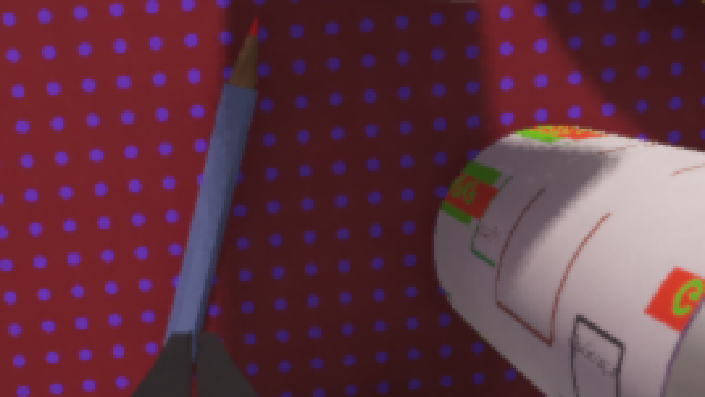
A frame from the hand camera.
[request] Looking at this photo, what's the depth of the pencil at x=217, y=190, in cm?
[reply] Roughly 22.7 cm from the viewpoint.
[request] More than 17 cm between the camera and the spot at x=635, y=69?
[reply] Yep.
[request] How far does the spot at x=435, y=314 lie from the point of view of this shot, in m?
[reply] Close to 0.258 m.
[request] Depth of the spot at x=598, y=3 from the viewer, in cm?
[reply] 25.1 cm or so.
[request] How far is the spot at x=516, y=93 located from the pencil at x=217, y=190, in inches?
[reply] ~3.6 in
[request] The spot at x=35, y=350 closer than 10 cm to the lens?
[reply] Nope.
